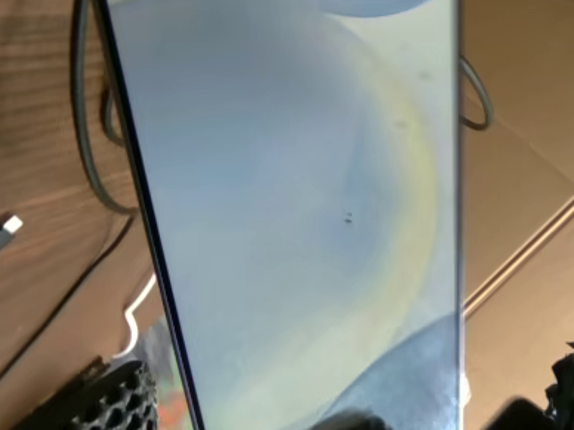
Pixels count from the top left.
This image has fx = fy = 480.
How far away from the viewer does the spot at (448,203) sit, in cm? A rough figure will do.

11 cm.

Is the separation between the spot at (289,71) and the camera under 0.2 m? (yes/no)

Yes

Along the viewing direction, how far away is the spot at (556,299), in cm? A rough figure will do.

It's about 84 cm away.

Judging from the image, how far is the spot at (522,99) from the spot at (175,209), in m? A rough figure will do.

Close to 0.80 m.

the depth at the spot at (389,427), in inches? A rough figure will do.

Maybe 5 in.

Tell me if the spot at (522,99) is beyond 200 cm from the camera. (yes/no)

No

